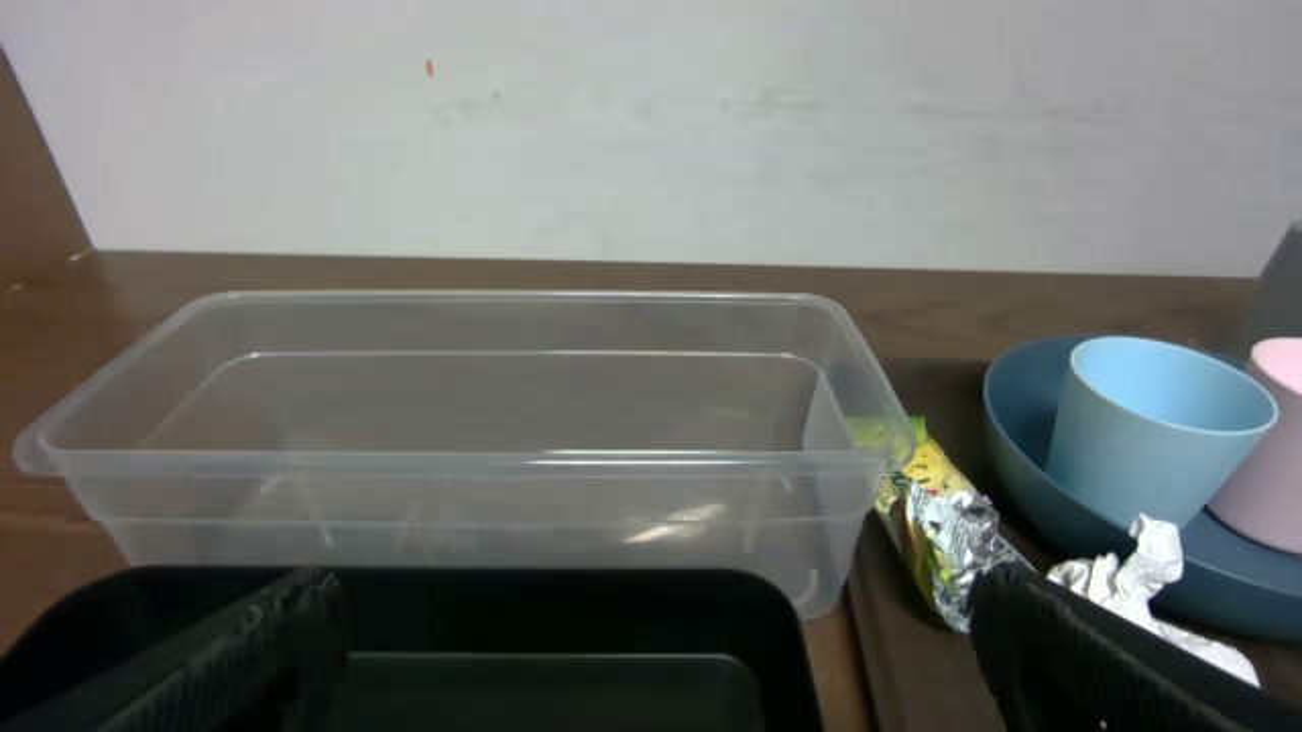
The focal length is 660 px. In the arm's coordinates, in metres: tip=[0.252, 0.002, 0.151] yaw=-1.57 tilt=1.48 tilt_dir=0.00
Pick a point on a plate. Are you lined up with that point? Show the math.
Plate: at (1235, 592)
Spot straight below the gripper: below the image
Error right in the image ≈ 0.222 m
Error up in the image ≈ 0.103 m
Image right, in the arm's axes = (cos(yaw), sin(yaw)) = (cos(-1.57), sin(-1.57)) = (0.001, -1.000)
Image up, in the arm's axes = (-sin(yaw), cos(yaw)) = (1.000, 0.001)
Move = error right * image right + error up * image up = 0.222 * (0.001, -1.000) + 0.103 * (1.000, 0.001) = (0.103, -0.222) m
Target = tip + move = (0.252, 0.002) + (0.103, -0.222) = (0.355, -0.220) m
Length of the move = sqrt(0.103^2 + (-0.222)^2) = 0.245 m
Lined up (within 0.02 m)? 0.245 >= 0.02, so no
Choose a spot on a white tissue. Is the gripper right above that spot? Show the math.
White tissue: at (1119, 588)
Spot straight below the gripper: below the image
Error right in the image ≈ 0.173 m
Error up in the image ≈ 0.099 m
Image right, in the arm's axes = (cos(yaw), sin(yaw)) = (cos(-1.57), sin(-1.57)) = (0.001, -1.000)
Image up, in the arm's axes = (-sin(yaw), cos(yaw)) = (1.000, 0.001)
Move = error right * image right + error up * image up = 0.173 * (0.001, -1.000) + 0.099 * (1.000, 0.001) = (0.099, -0.173) m
Target = tip + move = (0.252, 0.002) + (0.099, -0.173) = (0.351, -0.171) m
Length of the move = sqrt(0.099^2 + (-0.173)^2) = 0.199 m
Lined up (within 0.02 m)? 0.199 >= 0.02, so no
